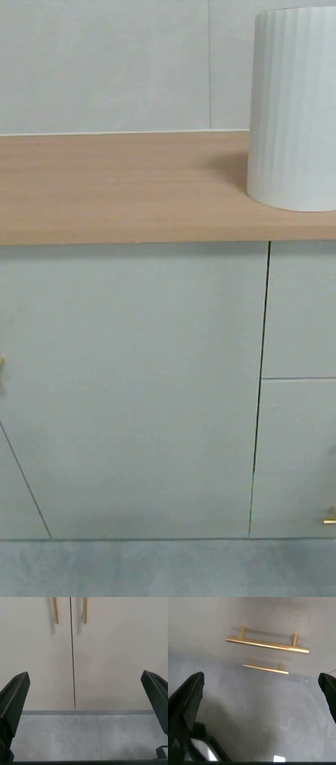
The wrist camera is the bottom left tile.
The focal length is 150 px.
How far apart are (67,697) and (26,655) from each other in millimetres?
266

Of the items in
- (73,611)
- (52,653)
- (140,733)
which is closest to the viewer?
(73,611)

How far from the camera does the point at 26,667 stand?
1.883 ft

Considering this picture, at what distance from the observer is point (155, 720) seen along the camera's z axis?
2.865 ft

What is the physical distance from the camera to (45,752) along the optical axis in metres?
0.73

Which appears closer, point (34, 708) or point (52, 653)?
point (52, 653)

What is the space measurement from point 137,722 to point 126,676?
37.9 centimetres

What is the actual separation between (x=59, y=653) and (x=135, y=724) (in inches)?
23.57

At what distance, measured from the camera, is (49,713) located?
886mm

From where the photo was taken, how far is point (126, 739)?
31.07 inches

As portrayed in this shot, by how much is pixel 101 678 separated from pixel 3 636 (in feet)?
1.29

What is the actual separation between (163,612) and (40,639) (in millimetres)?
382

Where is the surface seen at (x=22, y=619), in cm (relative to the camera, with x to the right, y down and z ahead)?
(-18.7, -18.8, 45.0)

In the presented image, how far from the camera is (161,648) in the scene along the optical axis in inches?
21.05

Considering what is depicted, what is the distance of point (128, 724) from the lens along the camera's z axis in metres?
0.85

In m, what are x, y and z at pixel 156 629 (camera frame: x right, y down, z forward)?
(0.227, -0.162, 0.485)

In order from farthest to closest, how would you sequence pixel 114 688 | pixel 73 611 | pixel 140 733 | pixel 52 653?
1. pixel 140 733
2. pixel 114 688
3. pixel 52 653
4. pixel 73 611

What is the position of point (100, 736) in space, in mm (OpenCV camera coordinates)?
(85, 293, 802)

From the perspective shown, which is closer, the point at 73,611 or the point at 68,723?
the point at 73,611

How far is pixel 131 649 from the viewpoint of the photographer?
21.02 inches

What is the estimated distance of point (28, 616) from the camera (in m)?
0.44

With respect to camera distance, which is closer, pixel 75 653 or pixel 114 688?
pixel 75 653

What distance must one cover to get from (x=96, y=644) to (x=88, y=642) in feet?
0.10
